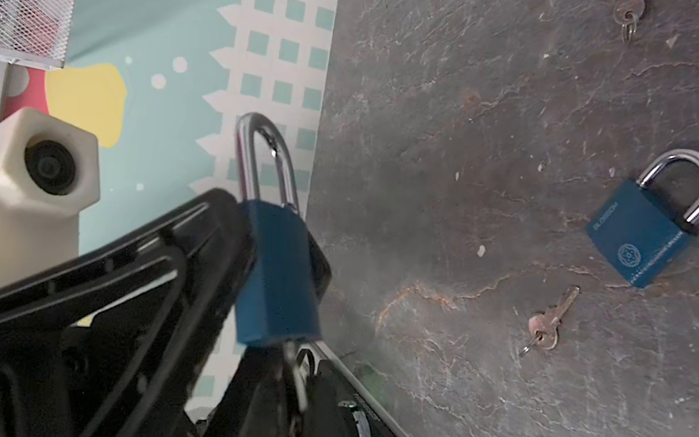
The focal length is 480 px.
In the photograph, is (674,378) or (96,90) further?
(96,90)

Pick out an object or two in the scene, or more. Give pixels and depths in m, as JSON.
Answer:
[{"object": "loose key", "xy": [545, 322], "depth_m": 0.311}, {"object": "thin silver key", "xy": [302, 386], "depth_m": 0.093}]

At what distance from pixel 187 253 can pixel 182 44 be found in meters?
0.623

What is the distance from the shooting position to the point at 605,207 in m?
0.267

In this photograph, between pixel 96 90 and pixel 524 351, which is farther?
pixel 96 90

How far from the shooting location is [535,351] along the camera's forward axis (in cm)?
31.8

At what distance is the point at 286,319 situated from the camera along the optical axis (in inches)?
3.62

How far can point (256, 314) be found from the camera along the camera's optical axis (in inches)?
3.53

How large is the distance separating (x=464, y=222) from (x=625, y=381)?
0.141 metres

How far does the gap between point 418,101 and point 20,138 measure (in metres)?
0.353

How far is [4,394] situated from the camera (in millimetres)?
103

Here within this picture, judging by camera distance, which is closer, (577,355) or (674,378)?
(674,378)

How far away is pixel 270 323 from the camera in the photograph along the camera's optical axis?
89mm

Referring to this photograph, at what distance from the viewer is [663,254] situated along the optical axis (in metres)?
0.243

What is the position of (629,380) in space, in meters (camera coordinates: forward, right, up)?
(0.268, 0.135, -0.071)

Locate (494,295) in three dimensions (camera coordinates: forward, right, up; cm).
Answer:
(34.9, 9.5, -4.5)

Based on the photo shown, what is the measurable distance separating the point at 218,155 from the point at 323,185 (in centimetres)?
17.4

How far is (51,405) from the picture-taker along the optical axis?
105 mm
